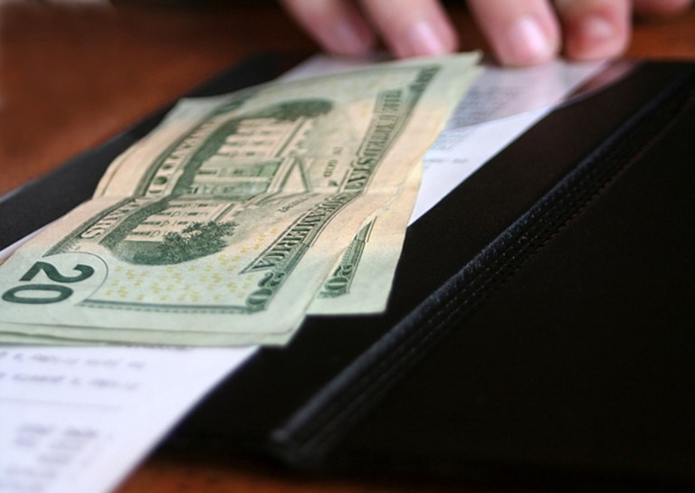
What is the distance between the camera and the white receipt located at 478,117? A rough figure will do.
32 cm.

